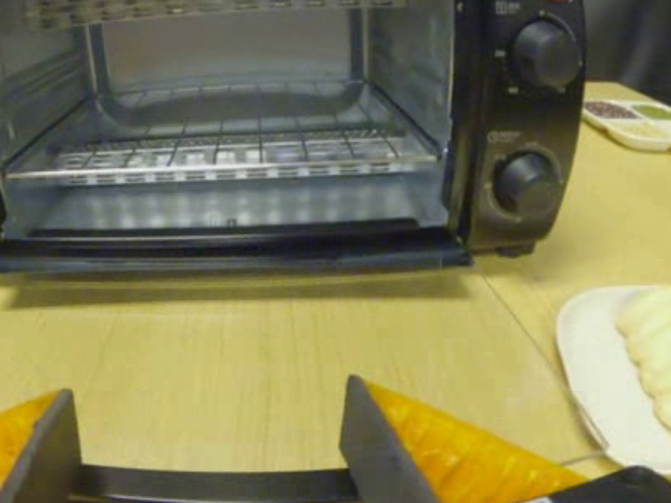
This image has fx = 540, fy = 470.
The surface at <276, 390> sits 0.24 meters from the camera.
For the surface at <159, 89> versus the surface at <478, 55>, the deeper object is the surface at <159, 89>.
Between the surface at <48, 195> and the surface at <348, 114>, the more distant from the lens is the surface at <348, 114>.
